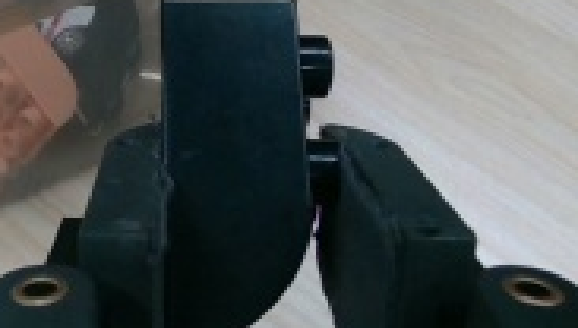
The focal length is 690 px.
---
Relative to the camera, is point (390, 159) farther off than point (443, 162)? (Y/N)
N
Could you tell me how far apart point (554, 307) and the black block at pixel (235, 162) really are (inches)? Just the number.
1.6
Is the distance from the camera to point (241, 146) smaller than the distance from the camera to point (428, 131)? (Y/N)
Y
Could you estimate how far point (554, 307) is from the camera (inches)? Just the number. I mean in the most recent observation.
2.9
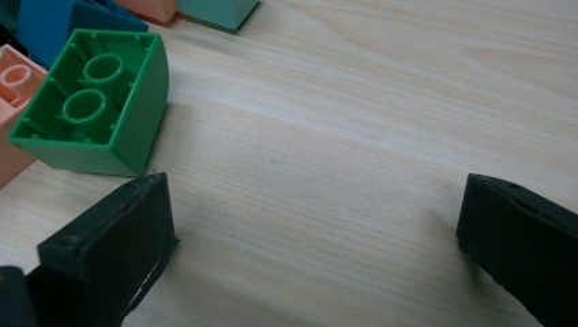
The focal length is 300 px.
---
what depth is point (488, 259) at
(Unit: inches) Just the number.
2.9
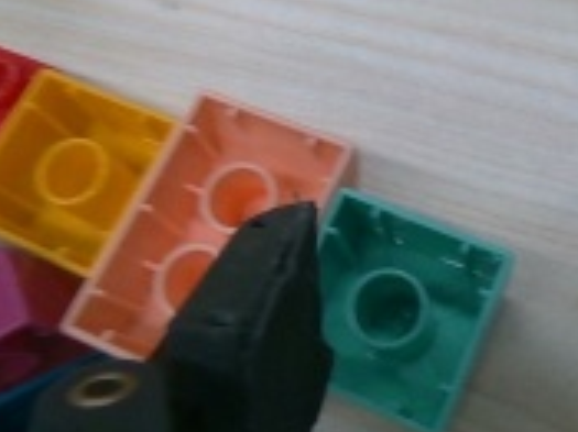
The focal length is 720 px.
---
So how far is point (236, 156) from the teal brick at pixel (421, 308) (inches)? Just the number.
1.8
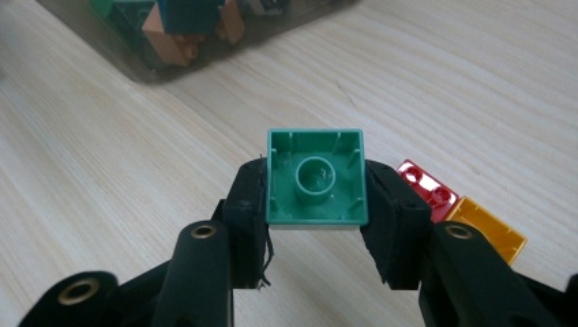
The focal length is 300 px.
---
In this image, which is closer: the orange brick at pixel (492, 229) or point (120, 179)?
orange brick at pixel (492, 229)
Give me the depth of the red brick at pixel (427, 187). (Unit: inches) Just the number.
5.9
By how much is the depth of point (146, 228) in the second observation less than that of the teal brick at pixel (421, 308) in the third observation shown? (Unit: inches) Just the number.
1.9
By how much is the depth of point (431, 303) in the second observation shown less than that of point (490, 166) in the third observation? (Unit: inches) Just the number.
2.1
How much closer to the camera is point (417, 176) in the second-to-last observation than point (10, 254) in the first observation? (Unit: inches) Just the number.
4.5
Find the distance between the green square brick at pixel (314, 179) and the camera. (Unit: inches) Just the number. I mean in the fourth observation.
3.9
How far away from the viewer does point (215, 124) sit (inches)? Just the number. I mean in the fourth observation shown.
7.8
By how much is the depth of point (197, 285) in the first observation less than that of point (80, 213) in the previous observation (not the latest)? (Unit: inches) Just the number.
2.0
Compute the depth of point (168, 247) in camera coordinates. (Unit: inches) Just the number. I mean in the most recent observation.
6.7
